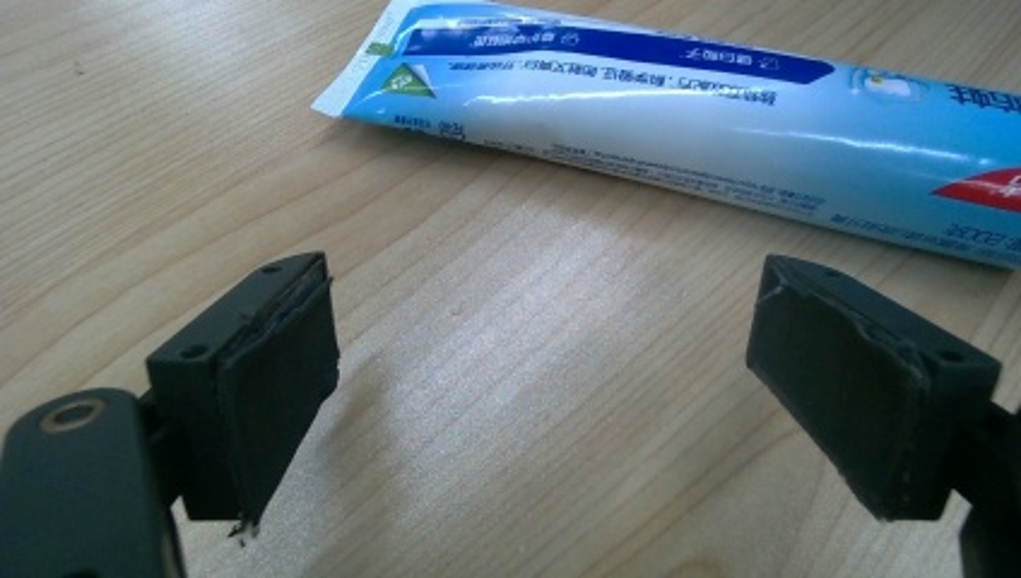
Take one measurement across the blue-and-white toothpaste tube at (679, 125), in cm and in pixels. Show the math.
True size ~ 3.6 cm
Endpoints: (666, 186), (698, 40)
Apparent size = sqrt((698 - 666)**2 + (186 - 40)**2) = 149 px
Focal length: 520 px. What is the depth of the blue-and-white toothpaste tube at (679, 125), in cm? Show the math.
Depth = focal length * true size / apparent size = 520 * 3.6 / 149 = 12.6 cm
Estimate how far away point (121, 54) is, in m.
0.159
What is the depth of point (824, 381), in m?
0.079
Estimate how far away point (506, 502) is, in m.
0.108
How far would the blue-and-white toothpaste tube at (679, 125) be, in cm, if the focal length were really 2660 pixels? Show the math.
Depth = focal length * true size / apparent size = 2660 * 3.6 / 149 = 64.3 cm
